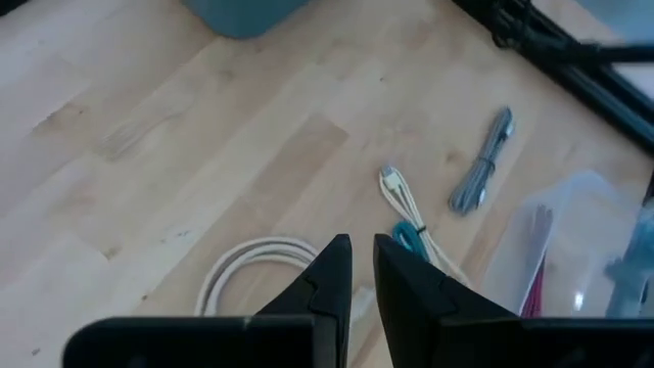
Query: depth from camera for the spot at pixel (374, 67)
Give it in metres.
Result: 0.416
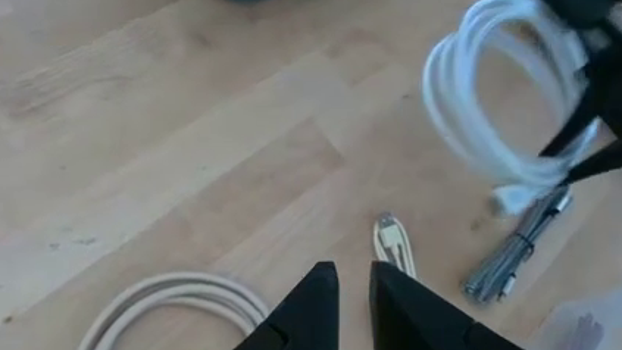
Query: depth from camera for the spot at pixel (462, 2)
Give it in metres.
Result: 0.504
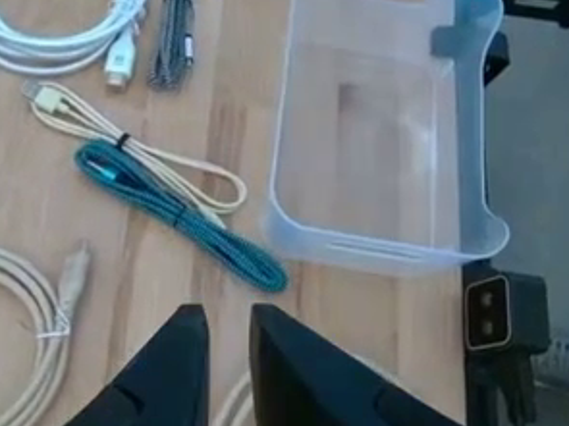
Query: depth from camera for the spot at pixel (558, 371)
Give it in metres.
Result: 1.298
